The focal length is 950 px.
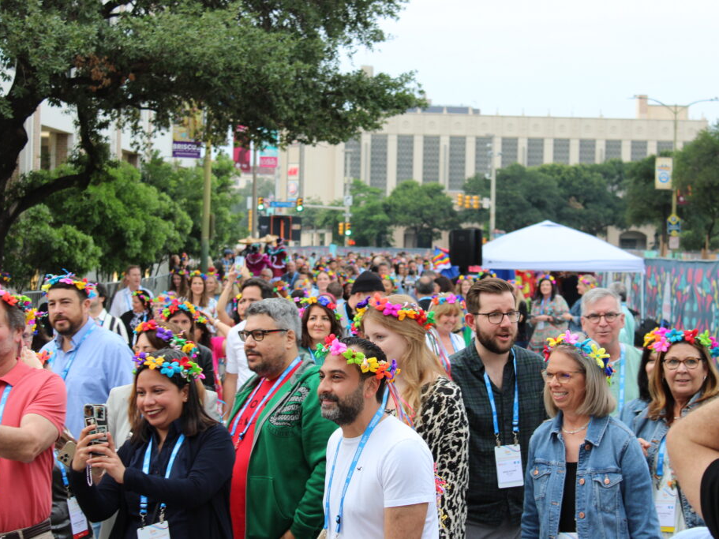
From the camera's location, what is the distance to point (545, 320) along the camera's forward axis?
39.6 feet

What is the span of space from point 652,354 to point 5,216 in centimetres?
1119

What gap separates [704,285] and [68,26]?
13404 millimetres

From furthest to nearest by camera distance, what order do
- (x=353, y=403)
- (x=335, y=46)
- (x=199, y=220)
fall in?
(x=199, y=220)
(x=335, y=46)
(x=353, y=403)

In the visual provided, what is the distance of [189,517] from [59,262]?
43.2 feet

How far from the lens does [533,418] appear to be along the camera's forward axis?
553cm

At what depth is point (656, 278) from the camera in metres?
24.2

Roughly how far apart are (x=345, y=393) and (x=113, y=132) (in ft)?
95.2

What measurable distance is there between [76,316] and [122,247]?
13995 millimetres

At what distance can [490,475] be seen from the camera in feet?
17.3

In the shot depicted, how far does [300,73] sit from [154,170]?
1374cm

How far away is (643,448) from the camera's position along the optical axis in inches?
206

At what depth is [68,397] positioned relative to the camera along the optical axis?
241 inches

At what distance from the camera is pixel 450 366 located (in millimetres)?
5732

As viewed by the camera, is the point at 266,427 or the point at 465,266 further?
the point at 465,266

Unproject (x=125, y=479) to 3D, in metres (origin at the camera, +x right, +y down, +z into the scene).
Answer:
(-1.03, 0.92, 4.18)

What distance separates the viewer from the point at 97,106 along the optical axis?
1495 centimetres

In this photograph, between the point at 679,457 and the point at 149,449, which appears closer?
the point at 679,457

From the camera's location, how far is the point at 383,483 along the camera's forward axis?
3.62 m

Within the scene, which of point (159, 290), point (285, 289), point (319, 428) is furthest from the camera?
point (159, 290)

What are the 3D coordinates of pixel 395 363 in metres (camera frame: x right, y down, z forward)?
(0.15, 0.40, 4.05)

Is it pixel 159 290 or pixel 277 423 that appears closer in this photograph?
pixel 277 423

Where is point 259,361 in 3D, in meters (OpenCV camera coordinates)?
(-0.52, 0.48, 4.97)
